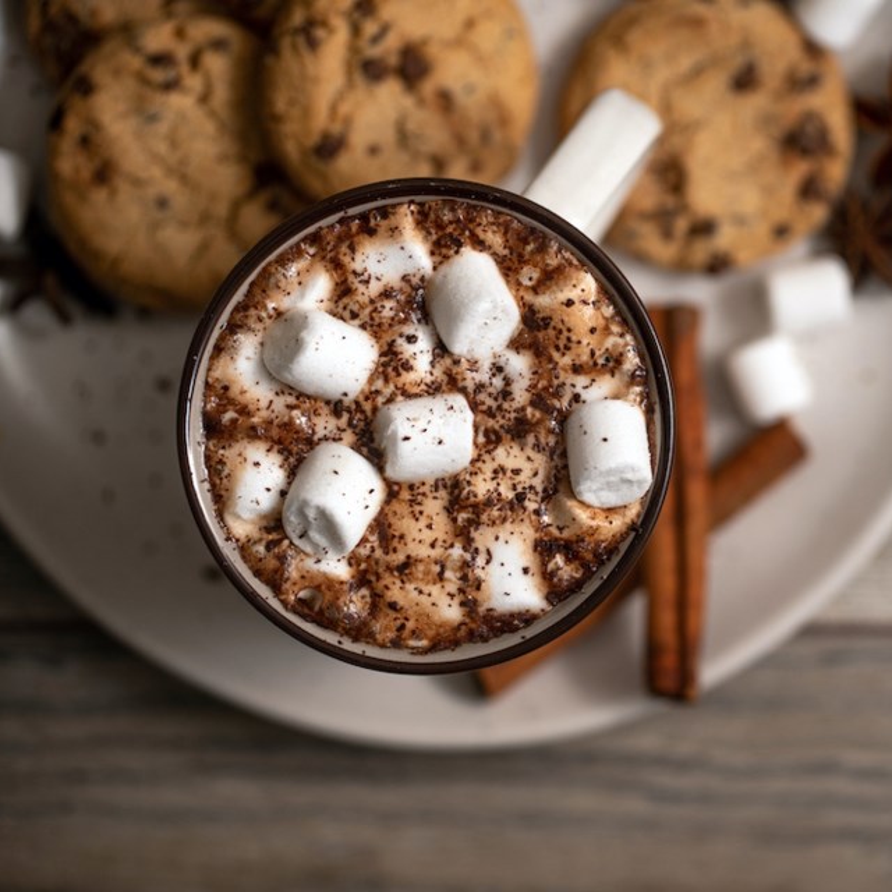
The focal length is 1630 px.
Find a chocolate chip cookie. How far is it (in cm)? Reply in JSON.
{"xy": [163, 160], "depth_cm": 32.4}
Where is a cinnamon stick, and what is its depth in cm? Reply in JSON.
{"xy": [679, 526], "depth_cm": 34.2}
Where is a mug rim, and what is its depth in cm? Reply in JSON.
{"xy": [431, 194], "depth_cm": 27.1}
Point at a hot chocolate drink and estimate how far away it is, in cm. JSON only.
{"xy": [425, 424], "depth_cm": 26.0}
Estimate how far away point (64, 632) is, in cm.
36.3
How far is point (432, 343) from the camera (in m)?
0.27
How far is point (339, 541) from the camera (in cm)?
26.0
